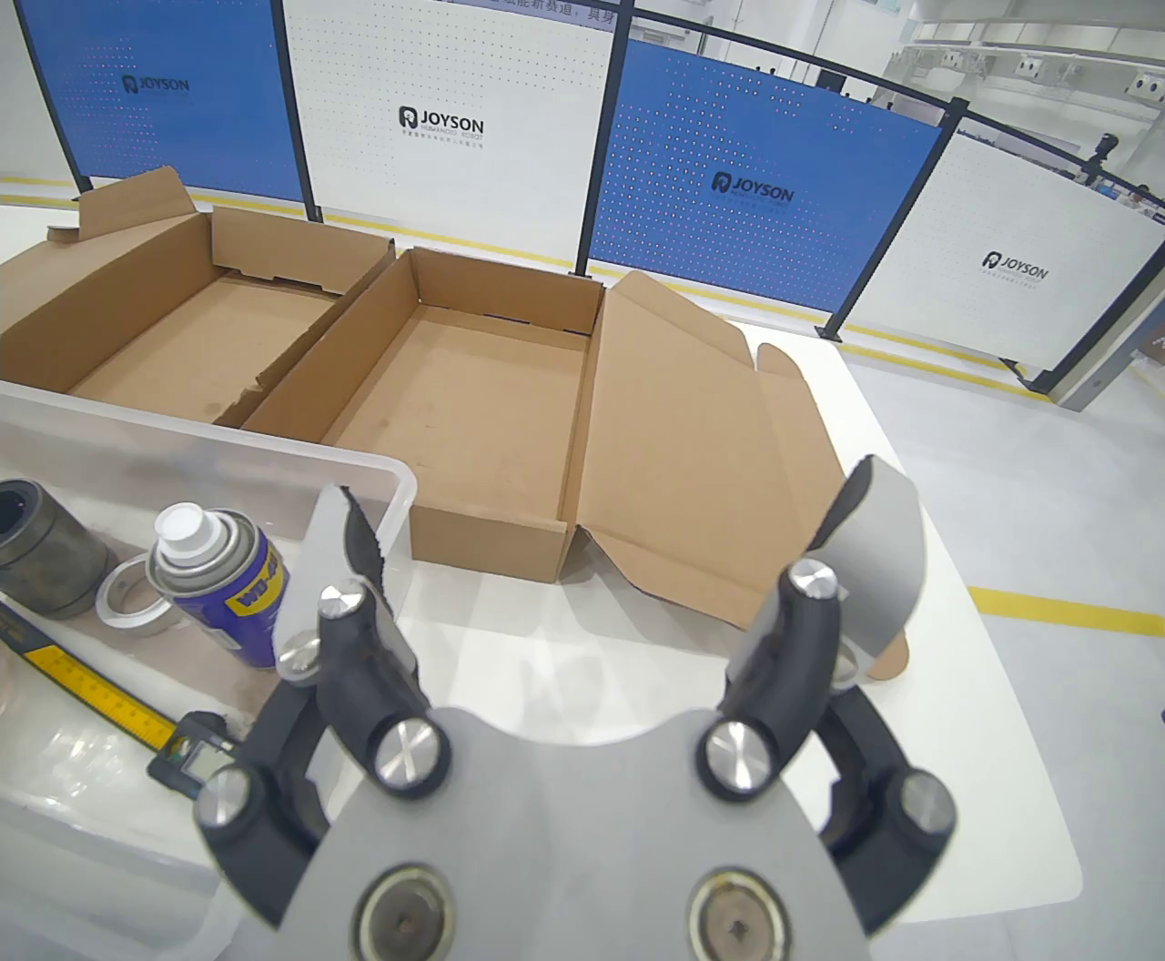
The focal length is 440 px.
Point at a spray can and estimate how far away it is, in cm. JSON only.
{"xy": [212, 561], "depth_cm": 16.8}
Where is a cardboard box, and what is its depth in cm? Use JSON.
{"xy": [540, 405], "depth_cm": 41.5}
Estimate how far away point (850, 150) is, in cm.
184.2
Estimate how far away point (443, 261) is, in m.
0.46
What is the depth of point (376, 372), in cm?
40.8
